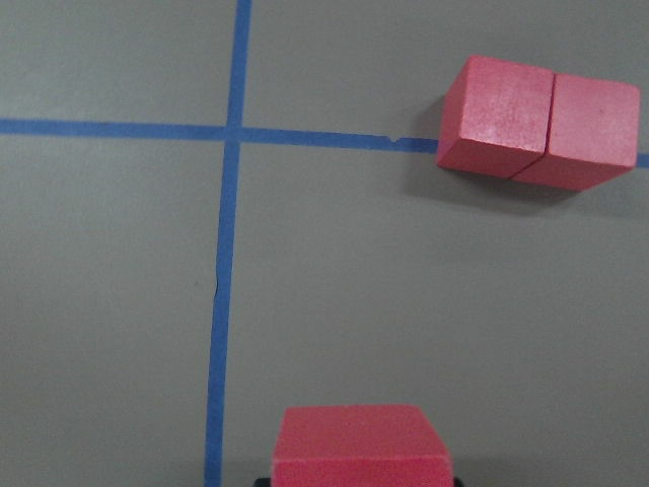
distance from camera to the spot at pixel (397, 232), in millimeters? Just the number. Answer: 300
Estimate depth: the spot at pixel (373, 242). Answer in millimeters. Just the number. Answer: 299
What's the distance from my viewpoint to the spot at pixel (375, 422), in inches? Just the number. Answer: 6.0
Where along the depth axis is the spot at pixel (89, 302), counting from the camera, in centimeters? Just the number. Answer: 28.4
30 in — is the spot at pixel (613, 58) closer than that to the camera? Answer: Yes
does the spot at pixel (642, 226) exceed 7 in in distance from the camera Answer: Yes
